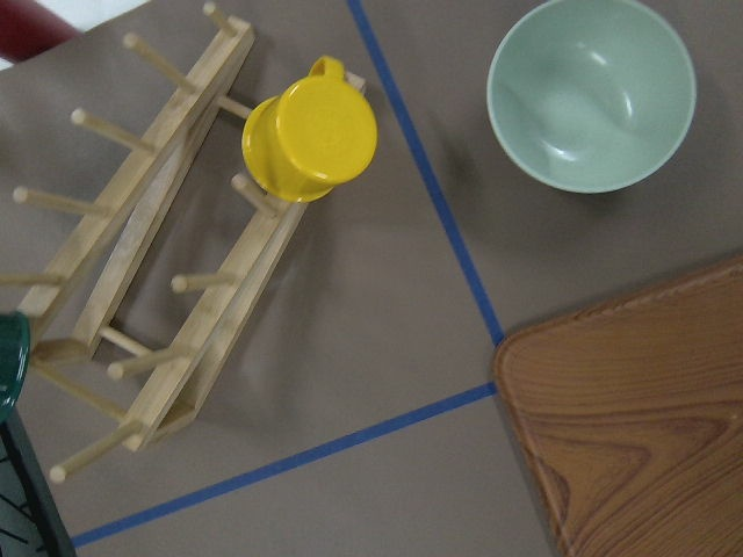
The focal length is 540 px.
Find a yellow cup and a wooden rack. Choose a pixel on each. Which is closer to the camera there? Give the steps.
Yellow cup: pixel (310, 130), depth ~ 32.1 cm
Wooden rack: pixel (210, 322), depth ~ 36.2 cm
Compare the depths: 32.1 < 36.2
Answer: yellow cup
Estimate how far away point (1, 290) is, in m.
0.45
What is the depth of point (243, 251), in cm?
37.4
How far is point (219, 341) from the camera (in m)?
0.42
